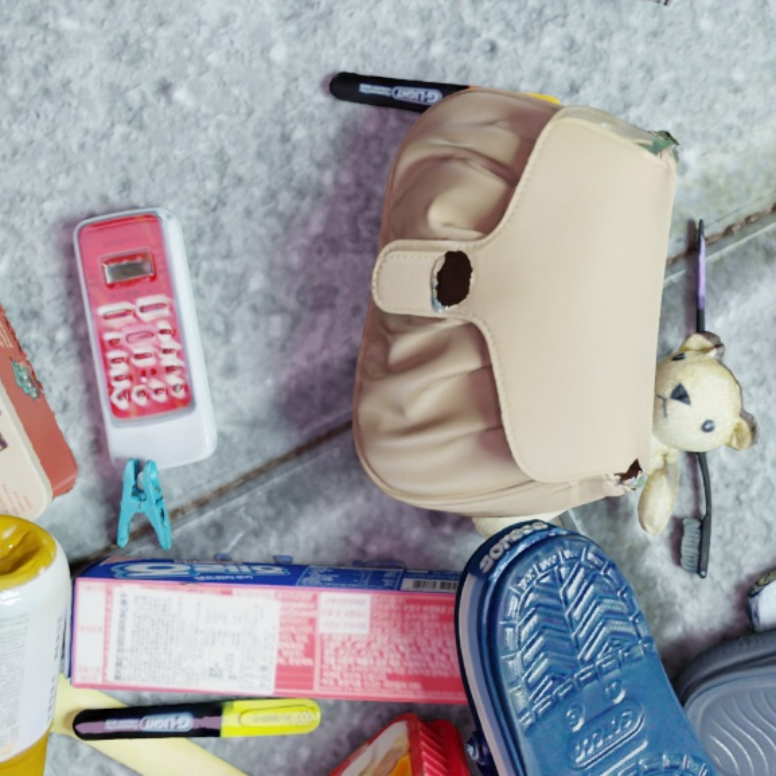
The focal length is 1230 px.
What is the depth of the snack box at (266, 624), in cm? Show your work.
Endpoints: (72, 621), (454, 637)
Actual size ≈ 19.2 cm
Size in pixels = √((454 − 72)² + (637 − 621)²) = 382 px
Depth = focal length × actual size ÷ size in pixels = 1230 × 19.2 ÷ 382 = 61.8 cm
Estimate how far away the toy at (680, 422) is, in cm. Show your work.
Endpoints: (484, 536), (717, 336)
Actual size ≈ 15.4 cm
Size in pixels = √((717 − 484)² + (536 − 336)²) = 307 px
Depth = focal length × actual size ÷ size in pixels = 1230 × 15.4 ÷ 307 = 61.7 cm
